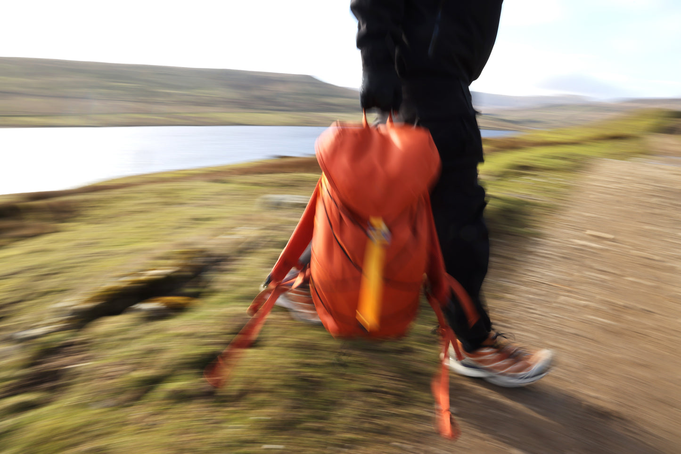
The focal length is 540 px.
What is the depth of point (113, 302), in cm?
183.2
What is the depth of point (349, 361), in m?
1.543
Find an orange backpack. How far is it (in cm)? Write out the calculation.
Position in the image: (366, 246)
Edges: (350, 336), (391, 117)
Apparent size = √((391 − 350)² + (336 − 117)²) = 223 px
True size ≈ 49.7 cm
Depth = focal length × true size ÷ apparent size = 540 × 49.7 ÷ 223 = 120.3 cm
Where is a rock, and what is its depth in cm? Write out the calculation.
Position in the image: (38, 332)
Edges: (10, 337), (69, 325)
Apparent size = √((69 − 10)² + (337 − 325)²) = 60 px
True size ≈ 18.6 cm
Depth = focal length × true size ÷ apparent size = 540 × 18.6 ÷ 60 = 167.4 cm
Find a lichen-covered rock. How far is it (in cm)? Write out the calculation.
Position in the image: (170, 302)
Edges: (137, 304), (195, 302)
Apparent size = √((195 − 137)² + (304 − 302)²) = 58 px
True size ≈ 19.8 cm
Depth = focal length × true size ÷ apparent size = 540 × 19.8 ÷ 58 = 184.3 cm
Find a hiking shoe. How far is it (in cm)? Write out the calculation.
Position in the image: (502, 363)
Edges: (450, 359), (549, 365)
Apparent size = √((549 − 450)² + (365 − 359)²) = 99 px
True size ≈ 28.3 cm
Depth = focal length × true size ÷ apparent size = 540 × 28.3 ÷ 99 = 154.4 cm
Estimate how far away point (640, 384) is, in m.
1.573
